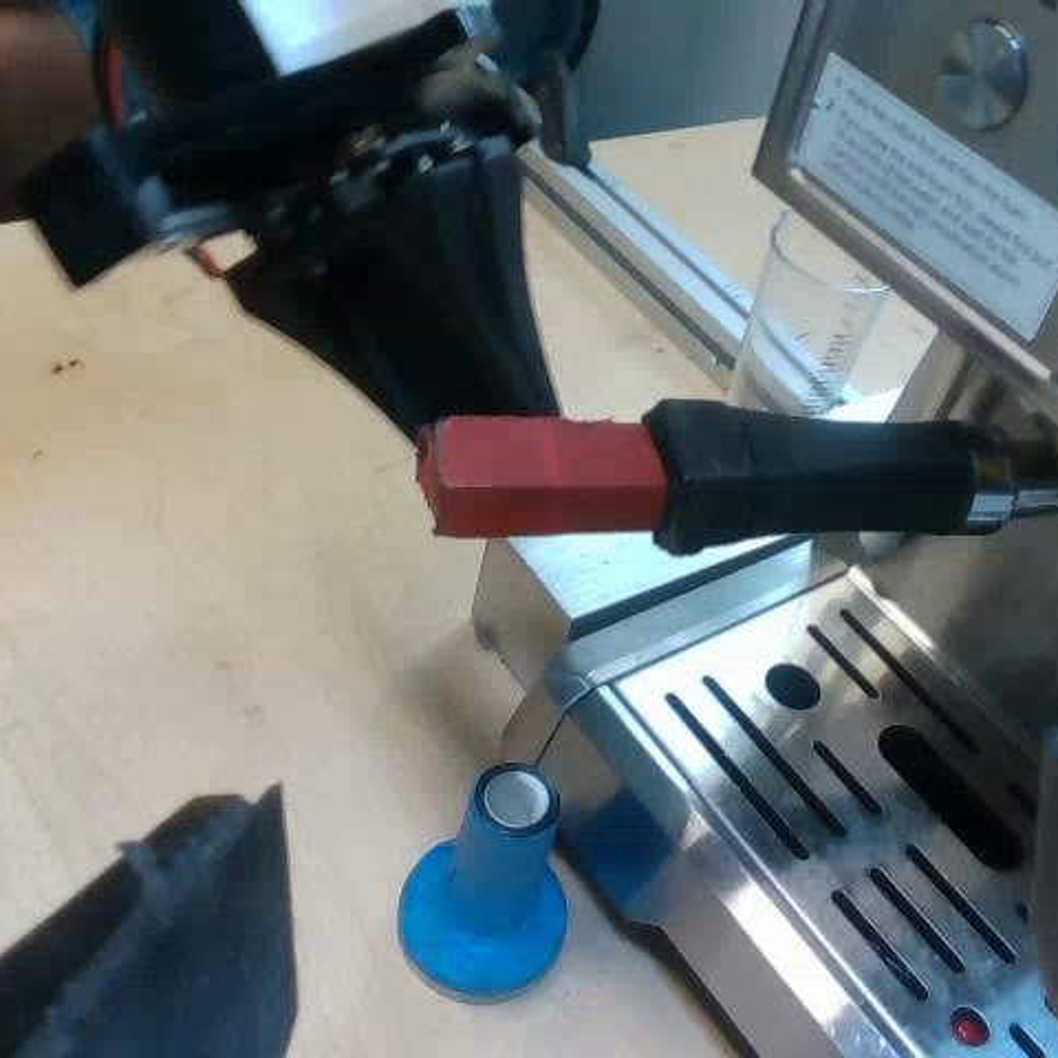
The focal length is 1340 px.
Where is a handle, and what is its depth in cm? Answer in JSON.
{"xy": [816, 474], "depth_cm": 27.7}
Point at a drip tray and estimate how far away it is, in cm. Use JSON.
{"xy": [856, 750], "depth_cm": 41.9}
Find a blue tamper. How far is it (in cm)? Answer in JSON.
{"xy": [488, 880], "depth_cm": 37.1}
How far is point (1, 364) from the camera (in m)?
0.534
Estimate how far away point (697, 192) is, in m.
0.760
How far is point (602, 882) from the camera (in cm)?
41.3
